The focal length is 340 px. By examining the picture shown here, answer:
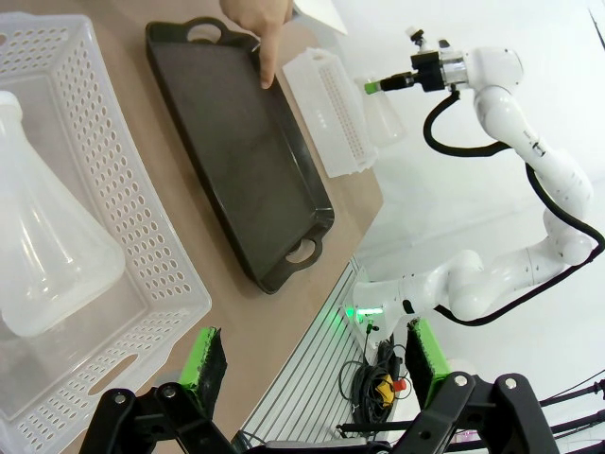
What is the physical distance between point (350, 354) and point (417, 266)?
107.2 cm

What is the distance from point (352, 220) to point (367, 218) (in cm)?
10.3

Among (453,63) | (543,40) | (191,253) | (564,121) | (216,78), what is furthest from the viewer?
(564,121)

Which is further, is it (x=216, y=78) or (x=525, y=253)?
(x=525, y=253)

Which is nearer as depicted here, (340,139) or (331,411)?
(340,139)

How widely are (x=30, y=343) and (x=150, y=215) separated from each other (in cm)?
14.9

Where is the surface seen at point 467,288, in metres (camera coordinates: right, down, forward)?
(0.436, 0.150, 0.827)

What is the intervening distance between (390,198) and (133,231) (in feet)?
5.428

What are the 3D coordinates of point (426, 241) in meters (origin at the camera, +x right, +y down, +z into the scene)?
(0.690, 0.057, 1.822)

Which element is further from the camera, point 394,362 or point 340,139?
point 394,362

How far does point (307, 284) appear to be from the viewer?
0.564 metres

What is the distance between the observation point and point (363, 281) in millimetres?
1146

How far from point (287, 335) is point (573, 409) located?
1835mm

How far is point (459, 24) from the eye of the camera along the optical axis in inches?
49.90

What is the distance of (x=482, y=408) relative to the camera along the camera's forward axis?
8.5 centimetres

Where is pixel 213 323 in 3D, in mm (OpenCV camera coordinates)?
(-102, 105, 370)

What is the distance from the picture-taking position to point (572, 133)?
1.254m

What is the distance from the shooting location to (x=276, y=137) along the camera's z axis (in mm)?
591

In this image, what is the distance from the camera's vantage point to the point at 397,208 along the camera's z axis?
5.932ft

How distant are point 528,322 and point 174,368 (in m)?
1.901

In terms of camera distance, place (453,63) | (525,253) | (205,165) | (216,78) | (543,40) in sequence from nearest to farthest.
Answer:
(205,165) < (216,78) < (453,63) < (525,253) < (543,40)

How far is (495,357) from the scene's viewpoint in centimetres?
170.8

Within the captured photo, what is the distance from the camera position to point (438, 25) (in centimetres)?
131.0
